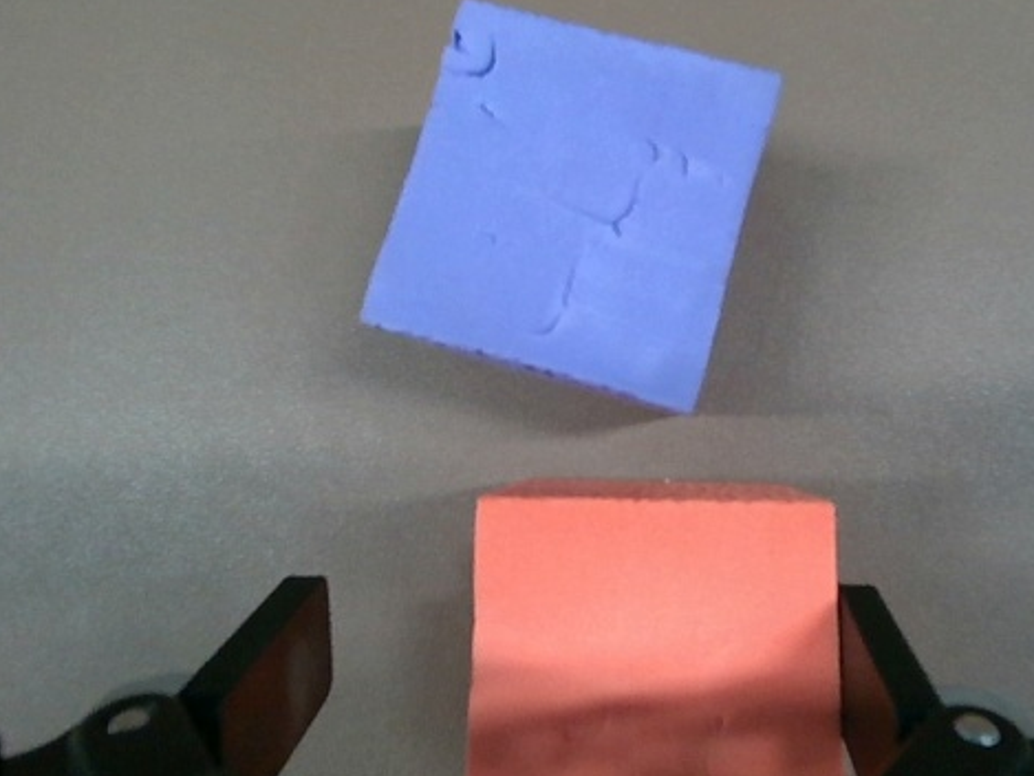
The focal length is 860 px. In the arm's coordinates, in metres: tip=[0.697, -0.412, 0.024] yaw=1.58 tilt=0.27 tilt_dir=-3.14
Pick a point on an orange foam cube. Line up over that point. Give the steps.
Orange foam cube: pixel (655, 647)
Spot straight below the gripper: (581, 625)
Offset right in the picture ≈ 0.014 m
Offset up in the picture ≈ 0.002 m
Picture right, in the arm's axes = (cos(yaw), sin(yaw)) = (cos(1.58), sin(1.58)) = (-0.009, 1.000)
Picture up, in the arm's axes = (-sin(yaw), cos(yaw)) = (-1.000, -0.009)
Move = offset right × picture right + offset up × picture up = 0.014 × (-0.009, 1.000) + 0.002 × (-1.000, -0.009) = (-0.002, 0.014) m
Target = tip + move = (0.697, -0.412) + (-0.002, 0.014) = (0.695, -0.398) m
Distance to move = √((-0.002)² + 0.014²) = 0.014 m
Lined up to begin with (within 0.02 m)? 0.014 < 0.02, so yes
